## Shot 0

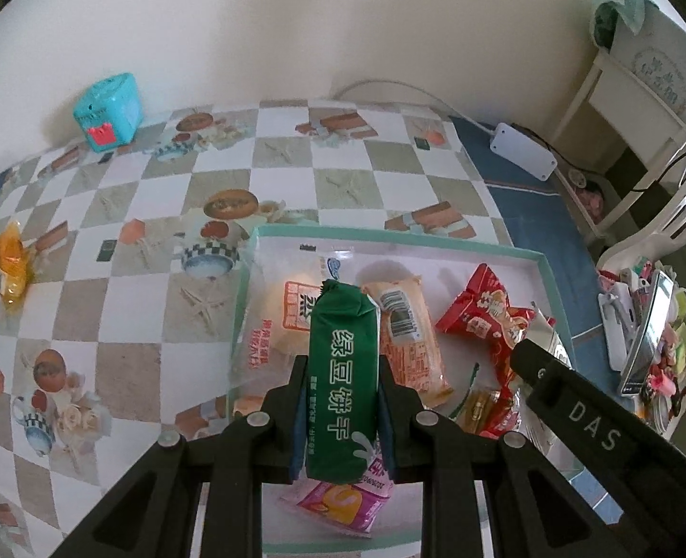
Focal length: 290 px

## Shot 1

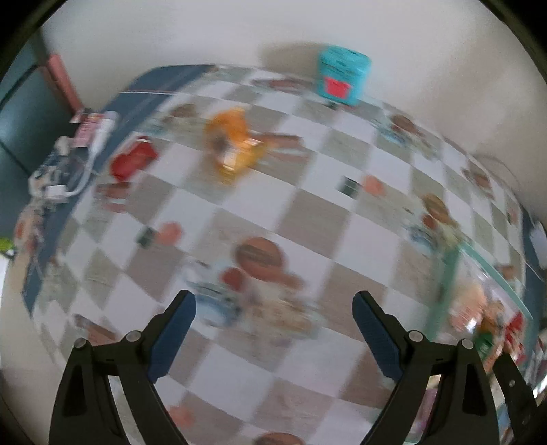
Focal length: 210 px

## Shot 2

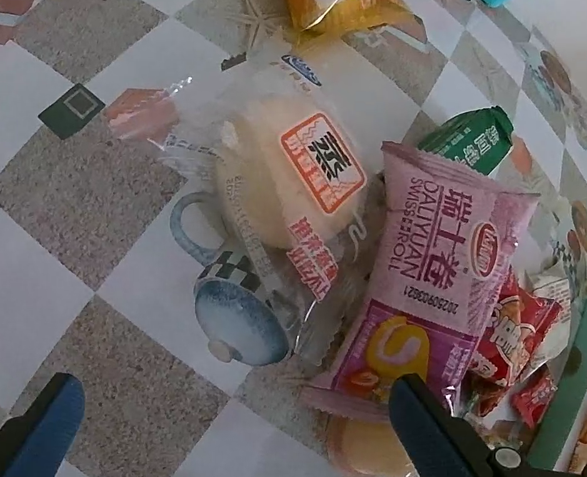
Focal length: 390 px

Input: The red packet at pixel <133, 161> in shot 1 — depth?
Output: 23 cm.
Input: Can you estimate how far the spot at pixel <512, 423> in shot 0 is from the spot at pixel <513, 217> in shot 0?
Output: 26 cm.
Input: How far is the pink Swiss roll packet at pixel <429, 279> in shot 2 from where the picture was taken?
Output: 12 cm.
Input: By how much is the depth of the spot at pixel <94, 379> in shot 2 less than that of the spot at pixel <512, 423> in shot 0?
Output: 5 cm.
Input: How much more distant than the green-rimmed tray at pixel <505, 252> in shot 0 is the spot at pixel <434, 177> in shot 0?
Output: 7 cm.
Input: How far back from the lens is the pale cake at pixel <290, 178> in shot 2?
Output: 12 cm.
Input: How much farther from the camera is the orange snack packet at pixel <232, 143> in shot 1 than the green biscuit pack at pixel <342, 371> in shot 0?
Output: 10 cm.
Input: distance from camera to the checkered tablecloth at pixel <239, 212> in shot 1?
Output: 22 cm.
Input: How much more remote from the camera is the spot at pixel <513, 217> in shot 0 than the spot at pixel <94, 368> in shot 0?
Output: 16 cm.
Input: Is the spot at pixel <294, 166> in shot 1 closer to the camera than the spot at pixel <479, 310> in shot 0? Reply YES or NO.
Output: NO.
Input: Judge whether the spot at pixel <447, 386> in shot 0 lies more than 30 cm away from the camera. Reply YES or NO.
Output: NO.
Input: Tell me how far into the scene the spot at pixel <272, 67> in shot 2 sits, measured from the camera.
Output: 13 cm.
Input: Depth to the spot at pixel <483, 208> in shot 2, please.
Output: 12 cm.
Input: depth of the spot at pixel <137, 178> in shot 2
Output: 14 cm.
